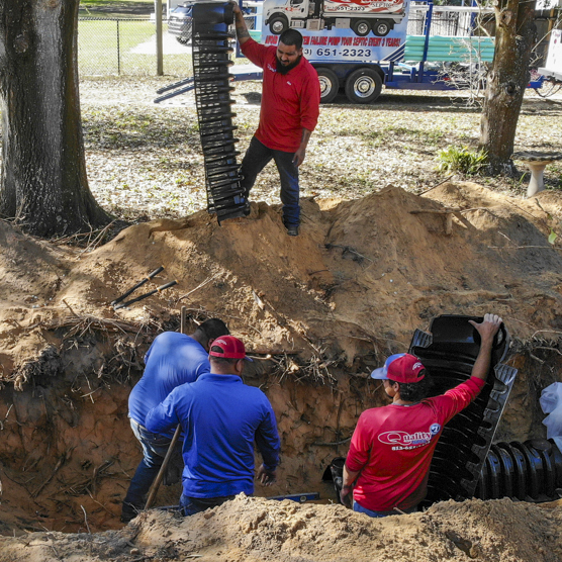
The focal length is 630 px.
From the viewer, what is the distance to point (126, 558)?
3301mm

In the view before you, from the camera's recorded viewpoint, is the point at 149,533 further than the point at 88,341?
No

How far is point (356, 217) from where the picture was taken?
7.35m

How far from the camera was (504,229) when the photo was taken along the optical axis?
303 inches

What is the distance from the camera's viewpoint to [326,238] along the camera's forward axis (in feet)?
23.8

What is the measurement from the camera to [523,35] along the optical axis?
1090cm

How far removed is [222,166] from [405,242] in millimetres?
2319

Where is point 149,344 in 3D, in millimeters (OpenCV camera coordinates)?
(-1165, 558, 5600)

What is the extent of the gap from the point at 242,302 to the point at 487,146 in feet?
24.0

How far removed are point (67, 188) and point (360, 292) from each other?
3.51m

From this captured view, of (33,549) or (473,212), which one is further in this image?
(473,212)

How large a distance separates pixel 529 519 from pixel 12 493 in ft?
13.1

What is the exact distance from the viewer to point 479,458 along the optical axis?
14.7ft

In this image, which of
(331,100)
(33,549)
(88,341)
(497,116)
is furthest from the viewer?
(331,100)

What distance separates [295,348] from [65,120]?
3669 mm

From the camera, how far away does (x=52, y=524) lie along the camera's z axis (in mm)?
5210

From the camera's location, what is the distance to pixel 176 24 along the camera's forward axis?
1921 centimetres

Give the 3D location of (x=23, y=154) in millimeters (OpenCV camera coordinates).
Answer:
(-2826, -1393, 6992)

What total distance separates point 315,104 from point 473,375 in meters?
3.18

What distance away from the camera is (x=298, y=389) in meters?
5.86

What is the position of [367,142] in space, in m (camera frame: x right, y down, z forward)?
(1.84, -2.96, 13.53)

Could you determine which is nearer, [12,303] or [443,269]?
[12,303]

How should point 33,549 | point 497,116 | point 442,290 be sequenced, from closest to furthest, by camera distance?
point 33,549 < point 442,290 < point 497,116
